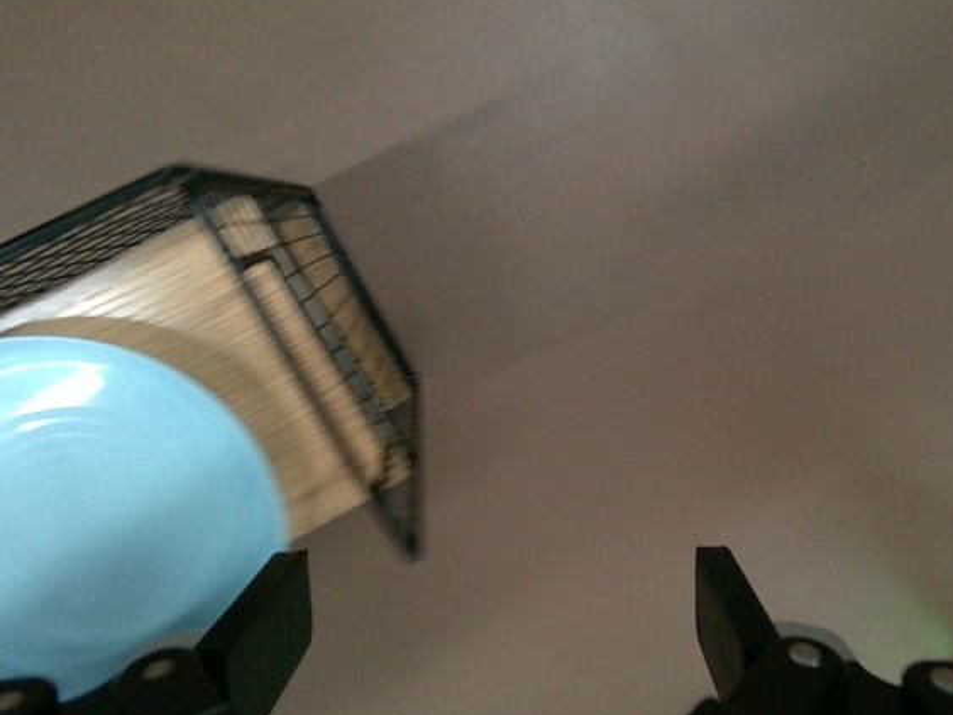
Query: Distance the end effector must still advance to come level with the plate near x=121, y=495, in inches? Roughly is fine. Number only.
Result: 5
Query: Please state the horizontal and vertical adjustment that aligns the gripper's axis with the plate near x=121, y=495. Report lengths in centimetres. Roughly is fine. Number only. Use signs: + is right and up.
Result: -17, -3
